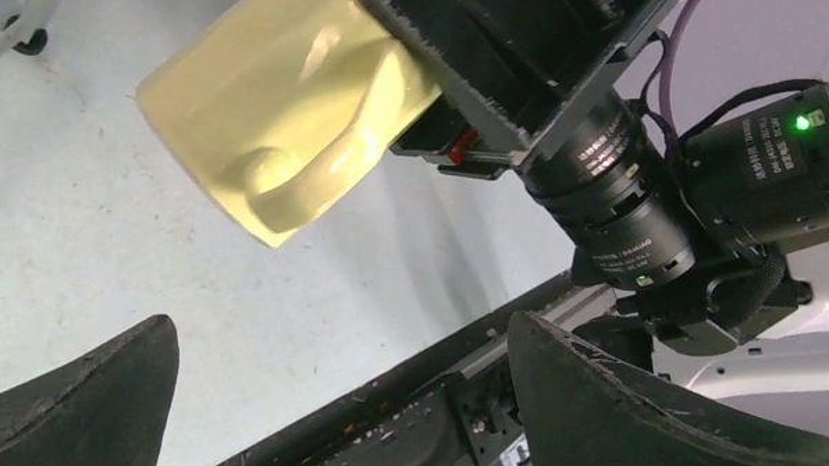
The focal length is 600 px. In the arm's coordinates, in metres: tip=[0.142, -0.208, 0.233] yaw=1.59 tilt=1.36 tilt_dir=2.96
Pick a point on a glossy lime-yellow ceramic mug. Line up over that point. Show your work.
Glossy lime-yellow ceramic mug: at (283, 102)
Spot straight below the gripper: (45, 422)
Gap right in the picture ≈ -0.001 m
Gap up in the picture ≈ 0.085 m
Picture right, in the arm's axes = (cos(yaw), sin(yaw)) = (cos(1.59), sin(1.59)) = (-0.019, 1.000)
Picture up, in the arm's axes = (-sin(yaw), cos(yaw)) = (-1.000, -0.019)
Move = gap right × picture right + gap up × picture up = -0.001 × (-0.019, 1.000) + 0.085 × (-1.000, -0.019) = (-0.085, -0.003) m
Target = tip + move = (0.142, -0.208) + (-0.085, -0.003) = (0.057, -0.211) m
Distance to move = √((-0.085)² + (-0.003)²) = 0.085 m
Lined up before moving (within 0.02 m)? 0.085 ≥ 0.02, so no
